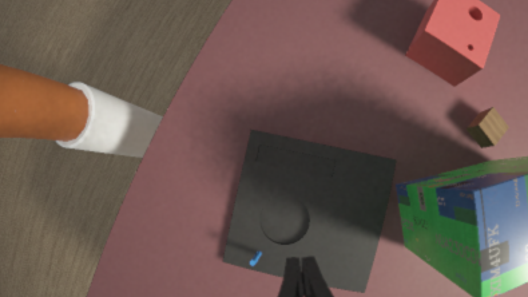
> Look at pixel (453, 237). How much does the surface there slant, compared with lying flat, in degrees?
90
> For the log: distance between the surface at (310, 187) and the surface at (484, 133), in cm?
20.1
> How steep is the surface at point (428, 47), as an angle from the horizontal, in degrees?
90
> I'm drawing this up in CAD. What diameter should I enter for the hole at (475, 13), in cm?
1.8
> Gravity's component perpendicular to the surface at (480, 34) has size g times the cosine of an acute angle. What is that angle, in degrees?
0
